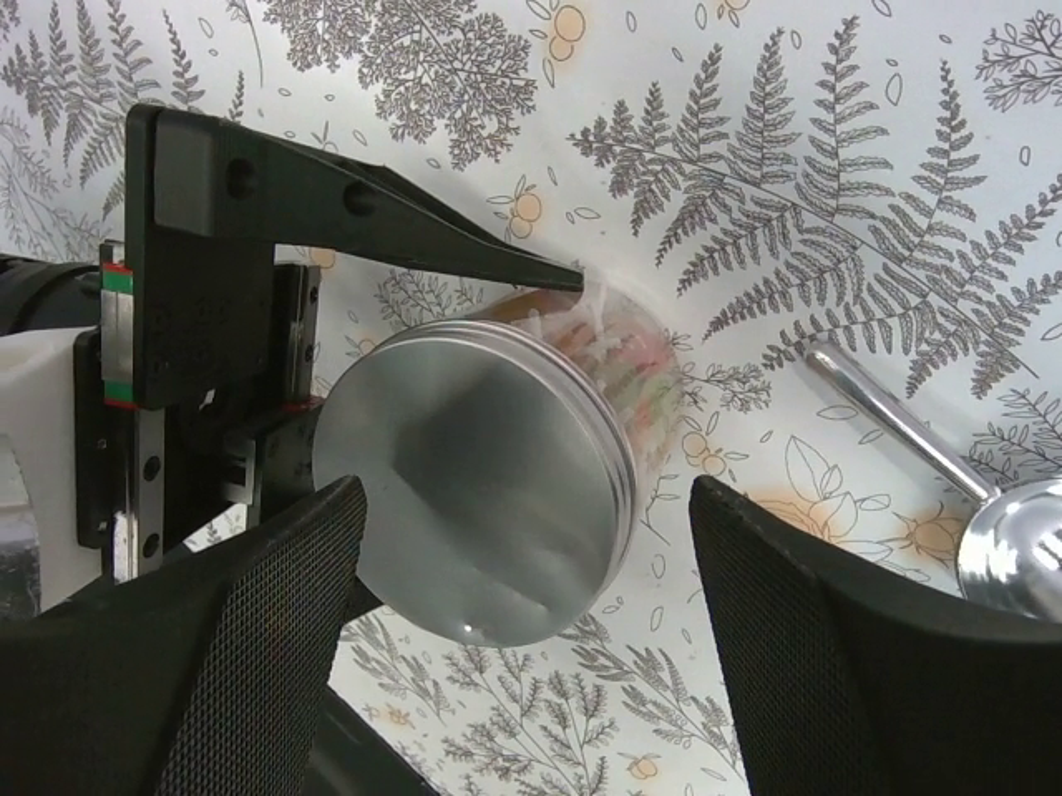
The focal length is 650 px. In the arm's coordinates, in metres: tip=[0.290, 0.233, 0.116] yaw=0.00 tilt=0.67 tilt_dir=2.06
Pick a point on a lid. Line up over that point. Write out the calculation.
Lid: pixel (488, 455)
Going straight down, the gripper lands at: (527, 486)
Gap right in the picture ≈ -0.010 m
Gap up in the picture ≈ 0.006 m
Picture right, in the arm's axes = (cos(yaw), sin(yaw)) = (cos(0.00), sin(0.00)) = (1.000, 0.000)
Picture up, in the arm's axes = (-sin(yaw), cos(yaw)) = (0.000, 1.000)
Move = gap right · picture right + gap up · picture up = -0.010 · (1.000, 0.000) + 0.006 · (0.000, 1.000) = (-0.010, 0.006) m
Goal = tip + move = (0.290, 0.233) + (-0.010, 0.006) = (0.280, 0.239) m
Distance to move = √((-0.010)² + 0.006²) = 0.012 m
Already lined up (within 0.02 m)? 0.012 < 0.02, so yes
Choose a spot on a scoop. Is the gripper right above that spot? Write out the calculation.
Scoop: pixel (1008, 564)
Going straight down, the gripper lands at: (527, 486)
Gap right in the picture ≈ 0.123 m
Gap up in the picture ≈ -0.041 m
Picture right, in the arm's axes = (cos(yaw), sin(yaw)) = (cos(0.00), sin(0.00)) = (1.000, 0.000)
Picture up, in the arm's axes = (-sin(yaw), cos(yaw)) = (0.000, 1.000)
Move = gap right · picture right + gap up · picture up = 0.123 · (1.000, 0.000) + (-0.041) · (0.000, 1.000) = (0.123, -0.041) m
Goal = tip + move = (0.290, 0.233) + (0.123, -0.041) = (0.413, 0.192) m
Distance to move = √(0.123² + (-0.041)²) = 0.130 m
Lined up (within 0.02 m)? 0.130 ≥ 0.02, so no
